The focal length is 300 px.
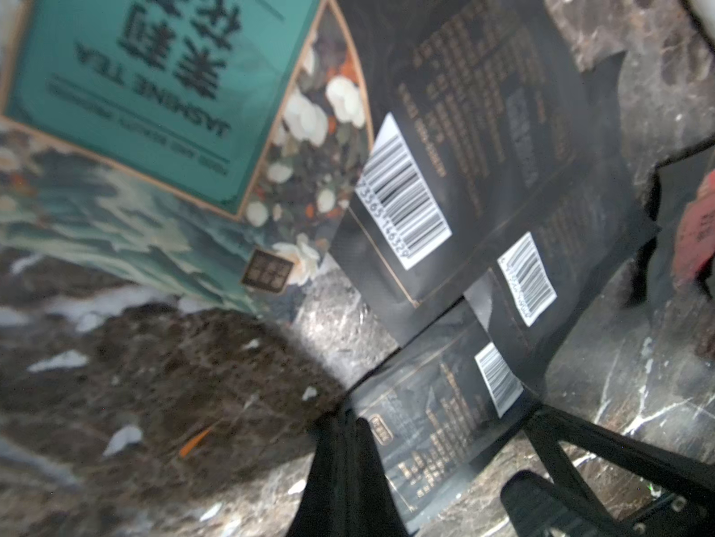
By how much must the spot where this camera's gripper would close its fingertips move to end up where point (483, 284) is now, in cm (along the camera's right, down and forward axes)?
(4.5, -4.3, 0.8)

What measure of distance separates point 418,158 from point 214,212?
2.07 inches

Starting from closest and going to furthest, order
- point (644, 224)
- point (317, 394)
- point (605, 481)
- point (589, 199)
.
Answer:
point (317, 394) → point (589, 199) → point (644, 224) → point (605, 481)

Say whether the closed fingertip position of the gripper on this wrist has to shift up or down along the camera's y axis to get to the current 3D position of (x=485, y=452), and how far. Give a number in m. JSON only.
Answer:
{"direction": "down", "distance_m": 0.028}

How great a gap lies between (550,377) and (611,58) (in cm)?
12.6

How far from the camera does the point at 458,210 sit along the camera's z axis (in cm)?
9.0

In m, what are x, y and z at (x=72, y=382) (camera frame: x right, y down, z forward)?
(-0.059, 0.022, 0.062)

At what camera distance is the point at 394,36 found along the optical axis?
6.8 cm

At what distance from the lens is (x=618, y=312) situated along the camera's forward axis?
160 mm

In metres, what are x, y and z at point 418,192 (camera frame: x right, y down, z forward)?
(0.017, -0.020, 0.084)

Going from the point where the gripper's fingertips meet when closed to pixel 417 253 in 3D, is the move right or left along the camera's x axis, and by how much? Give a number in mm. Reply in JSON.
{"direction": "right", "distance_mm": 20}

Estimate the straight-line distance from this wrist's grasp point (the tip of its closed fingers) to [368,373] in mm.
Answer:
18

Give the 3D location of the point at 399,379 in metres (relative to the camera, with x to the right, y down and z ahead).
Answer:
(0.014, 0.035, 0.102)

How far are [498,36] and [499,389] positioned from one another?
4.50 inches

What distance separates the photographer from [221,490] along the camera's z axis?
3.39 inches

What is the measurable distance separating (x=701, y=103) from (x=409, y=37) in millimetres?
158

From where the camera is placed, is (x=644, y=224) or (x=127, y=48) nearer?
(x=127, y=48)

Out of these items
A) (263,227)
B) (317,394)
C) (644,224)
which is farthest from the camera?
(644,224)

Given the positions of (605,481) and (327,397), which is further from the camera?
(605,481)

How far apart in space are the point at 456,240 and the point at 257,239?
0.059 metres

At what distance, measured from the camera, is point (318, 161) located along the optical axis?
0.226 ft

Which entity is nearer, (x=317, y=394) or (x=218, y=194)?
(x=218, y=194)

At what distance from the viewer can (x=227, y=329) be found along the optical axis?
0.238ft

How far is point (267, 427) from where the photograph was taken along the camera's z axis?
86 millimetres

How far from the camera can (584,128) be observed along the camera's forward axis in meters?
0.105

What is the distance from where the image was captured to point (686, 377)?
0.798ft
